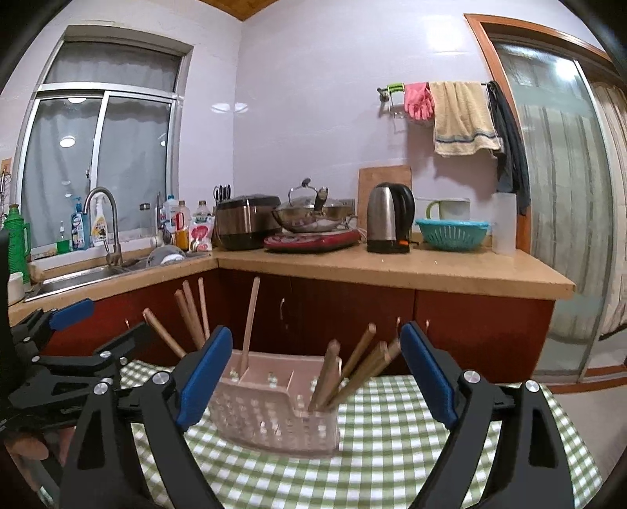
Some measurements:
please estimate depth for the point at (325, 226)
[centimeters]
87.2 cm

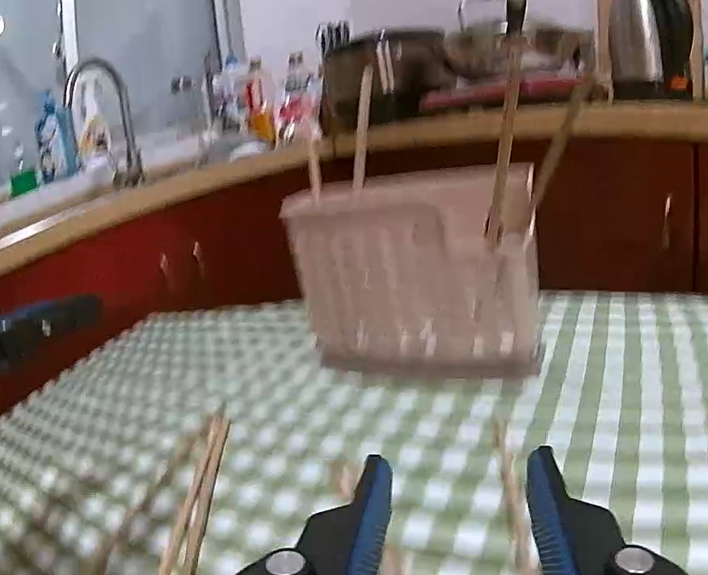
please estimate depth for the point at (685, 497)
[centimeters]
19.2 cm

